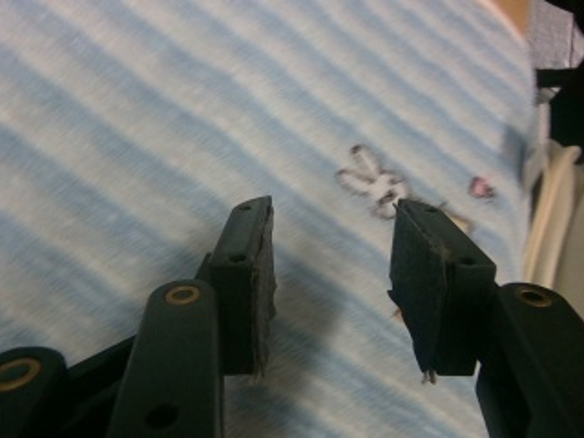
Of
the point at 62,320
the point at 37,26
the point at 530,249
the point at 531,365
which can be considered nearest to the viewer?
the point at 531,365

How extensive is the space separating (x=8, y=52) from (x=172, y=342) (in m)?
0.112

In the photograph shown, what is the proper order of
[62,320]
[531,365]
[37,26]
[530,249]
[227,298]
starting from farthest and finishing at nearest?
[530,249] > [37,26] > [62,320] > [227,298] > [531,365]

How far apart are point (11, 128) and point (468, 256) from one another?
4.86 inches

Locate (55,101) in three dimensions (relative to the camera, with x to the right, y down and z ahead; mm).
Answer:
(-71, -35, 120)

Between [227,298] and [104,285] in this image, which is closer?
[227,298]

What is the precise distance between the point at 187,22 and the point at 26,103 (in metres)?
0.062

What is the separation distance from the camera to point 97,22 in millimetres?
132

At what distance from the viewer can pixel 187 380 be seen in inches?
2.12

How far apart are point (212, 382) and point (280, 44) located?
144mm

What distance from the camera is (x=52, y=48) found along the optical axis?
0.407 ft

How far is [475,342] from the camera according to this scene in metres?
0.072

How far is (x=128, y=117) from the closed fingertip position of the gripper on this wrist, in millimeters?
77

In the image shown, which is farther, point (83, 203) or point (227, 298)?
point (83, 203)

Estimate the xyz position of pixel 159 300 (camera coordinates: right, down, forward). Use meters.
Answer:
(-0.023, 0.014, 0.070)

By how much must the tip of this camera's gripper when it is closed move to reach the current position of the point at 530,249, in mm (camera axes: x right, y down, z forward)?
(110, 8, 85)

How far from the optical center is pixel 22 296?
4.00 inches

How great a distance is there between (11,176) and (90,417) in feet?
0.259

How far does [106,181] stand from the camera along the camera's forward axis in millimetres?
119

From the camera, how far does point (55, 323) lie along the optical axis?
103 mm

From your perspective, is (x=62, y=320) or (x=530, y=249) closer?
(x=62, y=320)

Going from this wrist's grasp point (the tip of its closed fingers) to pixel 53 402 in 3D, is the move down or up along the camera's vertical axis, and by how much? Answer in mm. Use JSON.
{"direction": "down", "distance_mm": 18}

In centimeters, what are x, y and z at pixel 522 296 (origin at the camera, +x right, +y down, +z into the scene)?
(4.0, 1.3, 6.8)

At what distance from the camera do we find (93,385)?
0.211 feet

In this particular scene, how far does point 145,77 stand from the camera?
0.134 m

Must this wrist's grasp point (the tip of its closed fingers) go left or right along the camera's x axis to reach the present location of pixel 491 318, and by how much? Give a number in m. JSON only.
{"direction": "right", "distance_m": 0.024}

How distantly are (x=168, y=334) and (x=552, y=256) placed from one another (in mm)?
203
